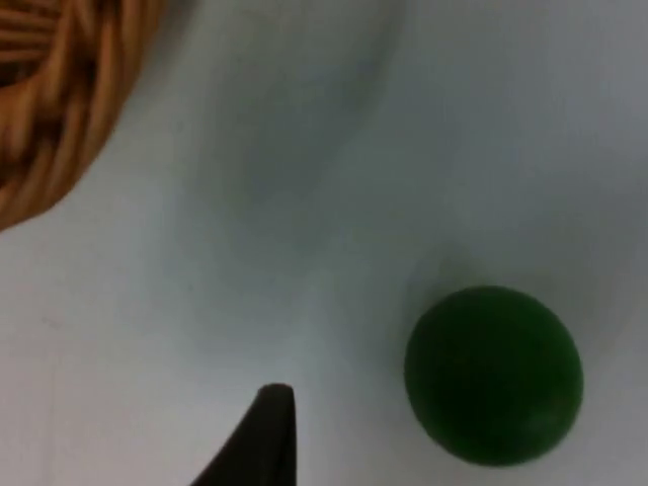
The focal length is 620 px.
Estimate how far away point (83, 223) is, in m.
0.160
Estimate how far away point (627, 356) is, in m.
0.178
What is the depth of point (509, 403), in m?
0.136
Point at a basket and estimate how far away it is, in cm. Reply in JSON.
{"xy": [71, 53], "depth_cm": 9.5}
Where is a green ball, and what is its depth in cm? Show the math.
Pixel: (493, 370)
Endpoints: (465, 289), (522, 462)
Apparent size = √((522 - 465)² + (462 - 289)²) = 182 px
Actual size ≈ 4.1 cm
Depth = focal length · actual size / apparent size = 620 · 4.1 / 182 = 14.0 cm
